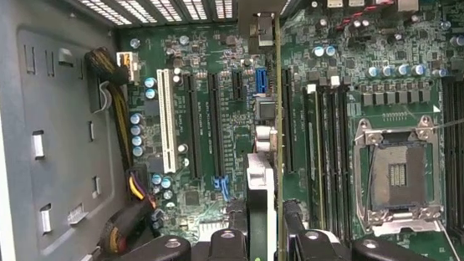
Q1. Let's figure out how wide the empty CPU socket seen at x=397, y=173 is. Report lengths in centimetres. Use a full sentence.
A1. To fit around the empty CPU socket seen at x=397, y=173, the fingers should spread 7.7 centimetres.

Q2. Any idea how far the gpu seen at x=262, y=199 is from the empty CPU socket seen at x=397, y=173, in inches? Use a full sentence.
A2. Going straight from the gpu seen at x=262, y=199 to the empty CPU socket seen at x=397, y=173 covers 7.9 inches.

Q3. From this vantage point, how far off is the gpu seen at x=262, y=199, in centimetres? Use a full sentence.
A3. The gpu seen at x=262, y=199 is at a depth of 13.5 centimetres.

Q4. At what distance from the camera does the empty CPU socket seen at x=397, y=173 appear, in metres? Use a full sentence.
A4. The empty CPU socket seen at x=397, y=173 appears at a camera distance of 0.289 metres.

